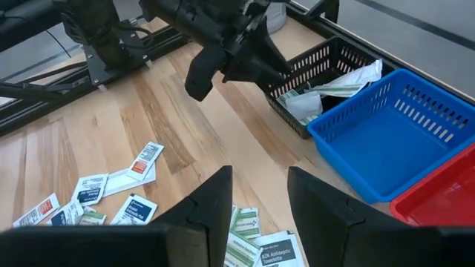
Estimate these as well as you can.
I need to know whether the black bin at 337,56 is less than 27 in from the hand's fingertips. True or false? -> True
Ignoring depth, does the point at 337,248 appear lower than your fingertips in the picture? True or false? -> True
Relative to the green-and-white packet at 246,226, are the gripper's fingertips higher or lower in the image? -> Higher
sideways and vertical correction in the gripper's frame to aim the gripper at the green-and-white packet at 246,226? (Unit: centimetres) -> 0.1 to the left, 14.6 down
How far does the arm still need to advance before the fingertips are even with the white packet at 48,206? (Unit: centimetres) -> 19.5
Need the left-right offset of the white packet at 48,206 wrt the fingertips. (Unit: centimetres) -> 29.2 to the left
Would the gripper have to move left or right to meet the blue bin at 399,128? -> right
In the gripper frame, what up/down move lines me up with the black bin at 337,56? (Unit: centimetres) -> 3.7 up
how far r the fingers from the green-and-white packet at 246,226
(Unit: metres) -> 0.196
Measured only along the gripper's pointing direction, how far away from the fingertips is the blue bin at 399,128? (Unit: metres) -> 0.200
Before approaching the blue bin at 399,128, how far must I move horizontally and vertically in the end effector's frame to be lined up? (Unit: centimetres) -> 20.1 to the right, 4.8 down
